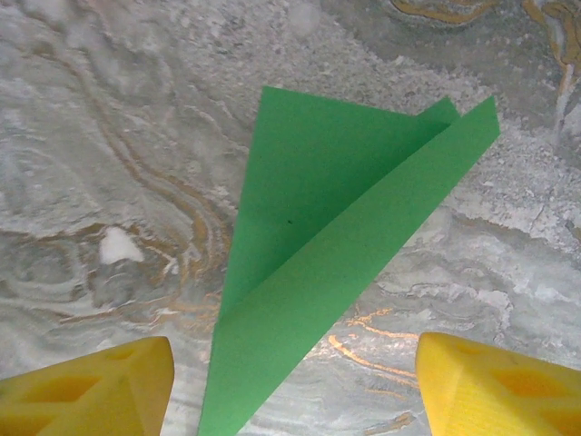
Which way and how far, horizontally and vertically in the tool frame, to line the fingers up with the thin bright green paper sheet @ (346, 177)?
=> Right by 2.1 centimetres, up by 2.6 centimetres.
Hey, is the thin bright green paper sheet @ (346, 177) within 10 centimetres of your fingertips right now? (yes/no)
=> Yes.
